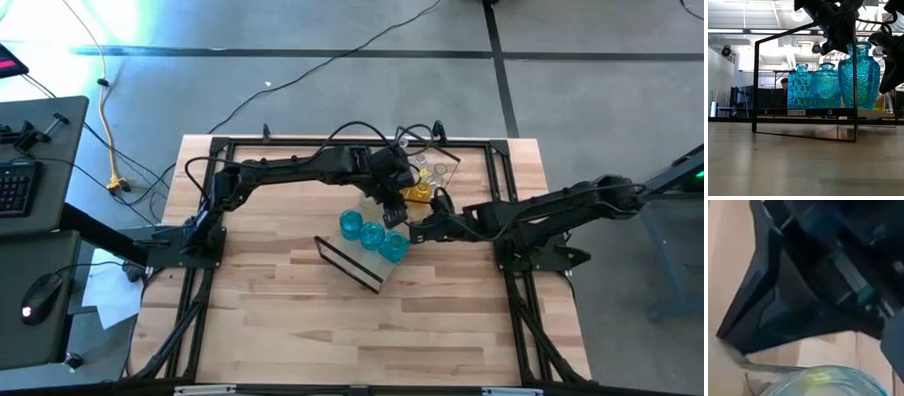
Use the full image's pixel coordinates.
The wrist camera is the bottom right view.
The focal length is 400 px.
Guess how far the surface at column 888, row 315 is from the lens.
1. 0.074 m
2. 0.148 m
2. 0.148 m
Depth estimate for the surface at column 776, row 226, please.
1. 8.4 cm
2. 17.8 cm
2. 17.8 cm
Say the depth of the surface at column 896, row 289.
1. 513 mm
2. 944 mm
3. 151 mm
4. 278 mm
3. 151 mm
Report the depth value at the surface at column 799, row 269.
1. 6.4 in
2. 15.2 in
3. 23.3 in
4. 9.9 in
1. 6.4 in
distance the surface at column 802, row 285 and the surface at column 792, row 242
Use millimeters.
25 mm
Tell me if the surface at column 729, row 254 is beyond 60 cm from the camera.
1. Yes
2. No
2. No
